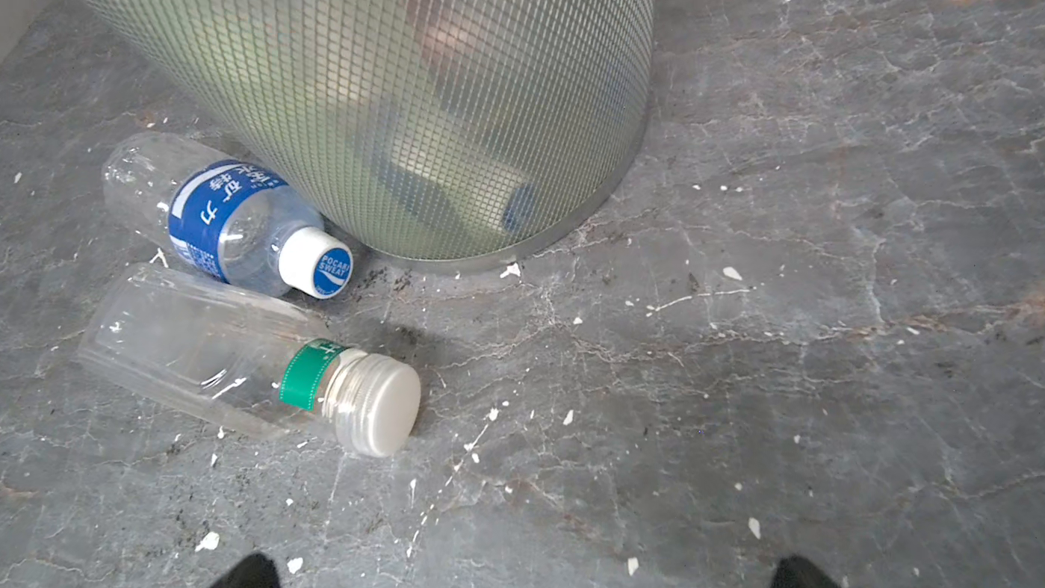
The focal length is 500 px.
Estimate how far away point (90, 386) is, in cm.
31.0
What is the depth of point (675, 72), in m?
0.30
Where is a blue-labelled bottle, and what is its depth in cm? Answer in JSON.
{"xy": [207, 204], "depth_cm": 25.6}
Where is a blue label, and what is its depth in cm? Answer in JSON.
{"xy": [332, 273], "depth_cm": 26.0}
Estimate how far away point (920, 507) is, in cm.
18.9
